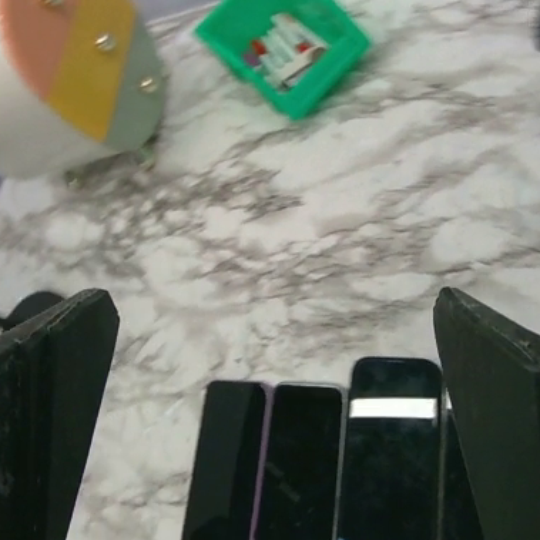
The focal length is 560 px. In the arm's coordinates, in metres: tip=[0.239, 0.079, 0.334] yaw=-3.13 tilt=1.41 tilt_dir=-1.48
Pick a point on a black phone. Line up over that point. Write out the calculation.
Black phone: pixel (221, 510)
Spot straight below the gripper: (487, 452)
Gap right in the picture ≈ -0.222 m
Gap up in the picture ≈ -0.030 m
Picture right, in the arm's axes = (cos(yaw), sin(yaw)) = (cos(-3.13), sin(-3.13)) = (-1.000, -0.012)
Picture up, in the arm's axes = (-sin(yaw), cos(yaw)) = (0.012, -1.000)
Move = gap right × picture right + gap up × picture up = -0.222 × (-1.000, -0.012) + (-0.030) × (0.012, -1.000) = (0.222, 0.033) m
Goal = tip + move = (0.239, 0.079) + (0.222, 0.033) = (0.461, 0.112) m
Length of the move = √(0.222² + 0.033²) = 0.224 m
Lined up before moving (within 0.02 m)? 0.224 ≥ 0.02, so no
